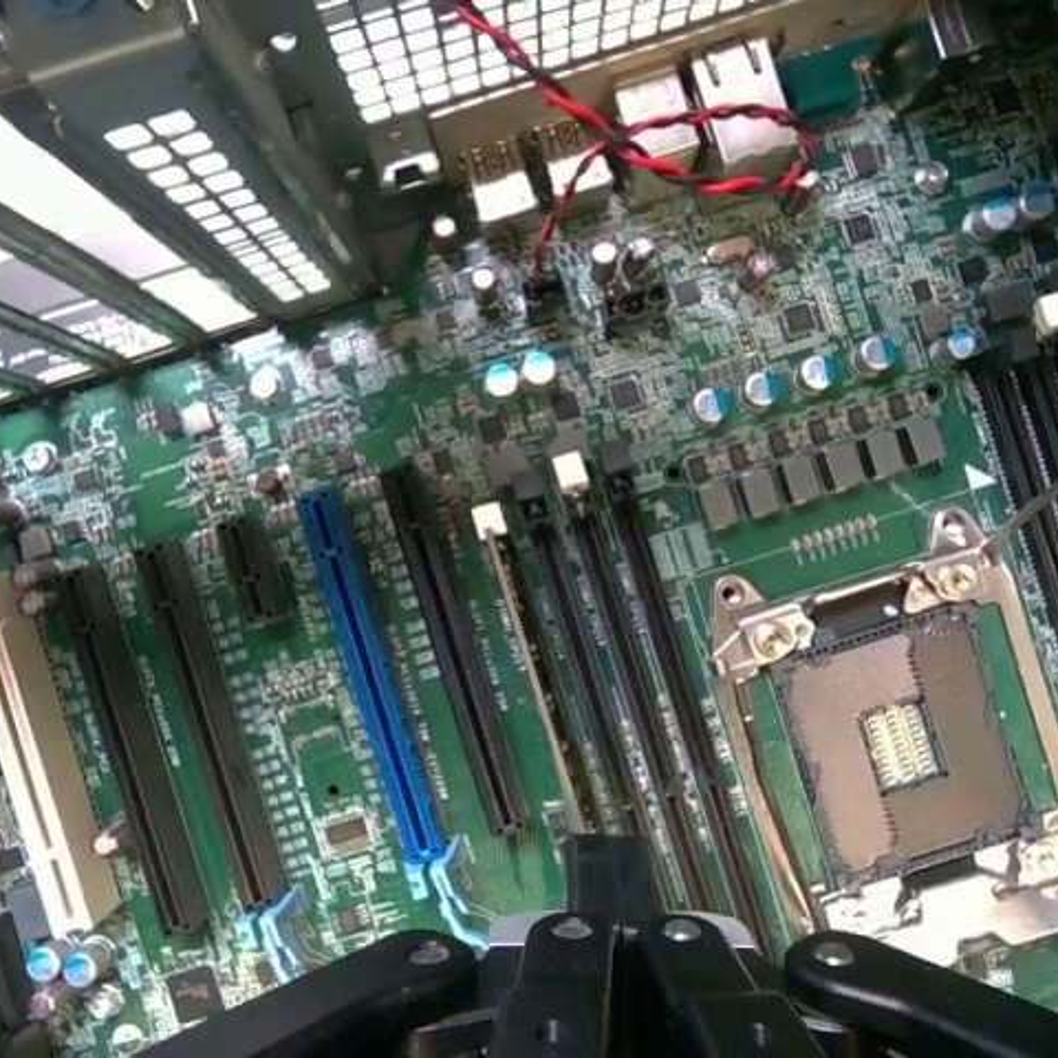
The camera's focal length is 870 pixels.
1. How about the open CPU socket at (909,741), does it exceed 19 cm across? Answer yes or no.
No.
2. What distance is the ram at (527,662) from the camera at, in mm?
207 mm.
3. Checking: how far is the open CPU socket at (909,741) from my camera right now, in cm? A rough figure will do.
21 cm.
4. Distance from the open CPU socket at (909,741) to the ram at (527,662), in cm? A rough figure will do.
9 cm.
